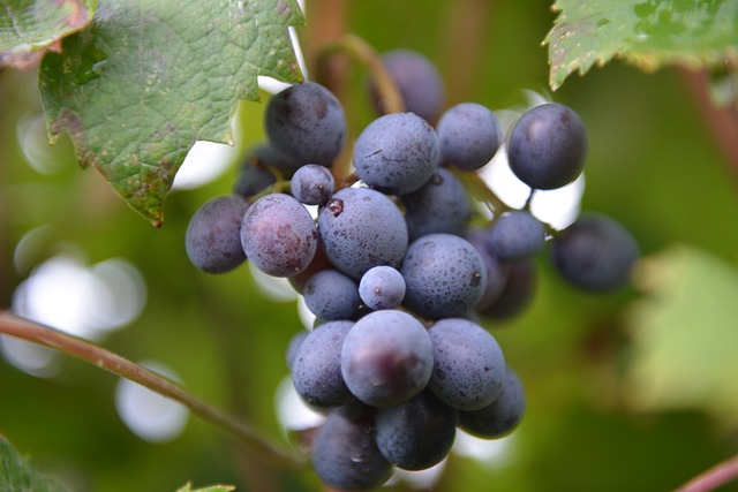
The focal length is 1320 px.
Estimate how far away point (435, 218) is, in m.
0.242
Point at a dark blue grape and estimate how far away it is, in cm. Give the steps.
Position in the image: (386, 358)
Opposite edges: (370, 405), (404, 312)
Apparent size = √((404 − 370)² + (405 − 312)²) = 99 px
Actual size ≈ 1.6 cm
Distance = focal length × actual size / apparent size = 1320 × 1.6 / 99 = 21.3 cm
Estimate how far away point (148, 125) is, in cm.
24.0
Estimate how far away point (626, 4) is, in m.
0.248
